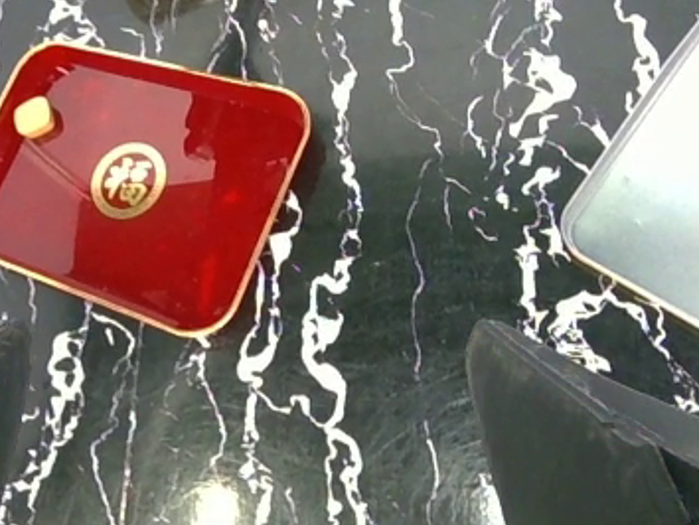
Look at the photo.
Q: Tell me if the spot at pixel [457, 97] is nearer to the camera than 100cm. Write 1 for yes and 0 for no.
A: 1
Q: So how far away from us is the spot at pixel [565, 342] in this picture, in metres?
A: 0.426m
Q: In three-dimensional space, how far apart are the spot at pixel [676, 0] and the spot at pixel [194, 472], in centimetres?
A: 39.4cm
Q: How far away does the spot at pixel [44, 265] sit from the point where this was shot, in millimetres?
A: 506mm
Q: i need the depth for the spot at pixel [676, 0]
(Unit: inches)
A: 18.6in
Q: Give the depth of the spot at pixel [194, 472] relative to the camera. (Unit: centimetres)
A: 44.4cm
